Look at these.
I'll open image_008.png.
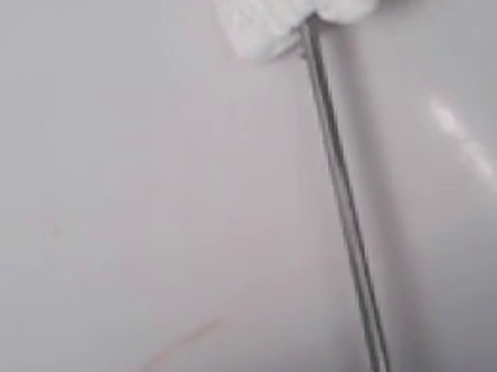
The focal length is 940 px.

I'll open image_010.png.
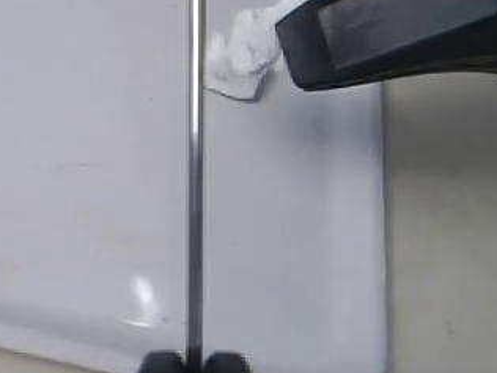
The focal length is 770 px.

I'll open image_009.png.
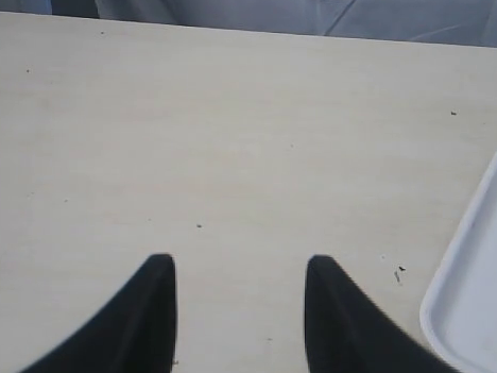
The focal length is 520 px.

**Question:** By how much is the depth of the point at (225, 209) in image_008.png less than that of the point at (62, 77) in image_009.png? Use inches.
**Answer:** 12.5

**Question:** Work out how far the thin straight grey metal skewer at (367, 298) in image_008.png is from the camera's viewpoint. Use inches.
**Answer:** 5.1

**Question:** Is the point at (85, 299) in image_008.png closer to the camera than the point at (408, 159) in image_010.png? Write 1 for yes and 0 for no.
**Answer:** 1

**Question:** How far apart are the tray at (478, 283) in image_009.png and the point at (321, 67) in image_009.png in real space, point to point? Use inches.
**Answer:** 10.0

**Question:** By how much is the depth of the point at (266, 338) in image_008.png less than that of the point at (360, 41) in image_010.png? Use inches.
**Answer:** 3.8

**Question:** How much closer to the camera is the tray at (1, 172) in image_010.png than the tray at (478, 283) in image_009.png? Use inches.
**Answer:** 3.1

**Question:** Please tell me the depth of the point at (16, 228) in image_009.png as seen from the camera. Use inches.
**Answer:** 12.4

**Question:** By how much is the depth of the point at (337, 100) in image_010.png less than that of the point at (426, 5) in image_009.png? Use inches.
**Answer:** 12.1

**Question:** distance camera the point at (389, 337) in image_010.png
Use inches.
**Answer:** 10.9

